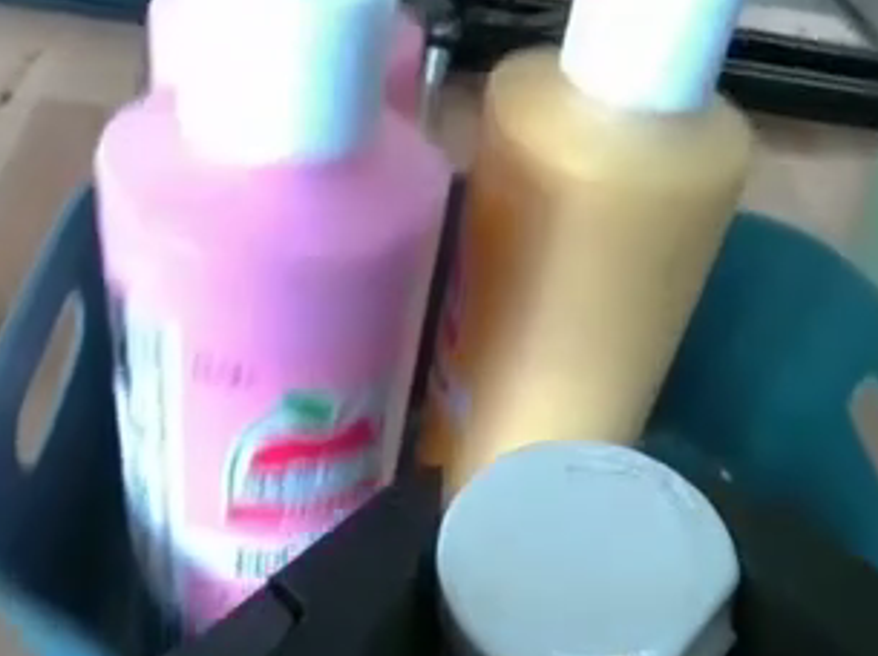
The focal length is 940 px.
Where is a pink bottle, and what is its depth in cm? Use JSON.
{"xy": [272, 199], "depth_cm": 11.8}
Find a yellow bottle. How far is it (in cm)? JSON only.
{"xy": [617, 145], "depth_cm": 15.5}
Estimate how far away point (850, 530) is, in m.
0.237
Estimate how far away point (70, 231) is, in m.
0.206
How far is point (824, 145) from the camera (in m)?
0.506
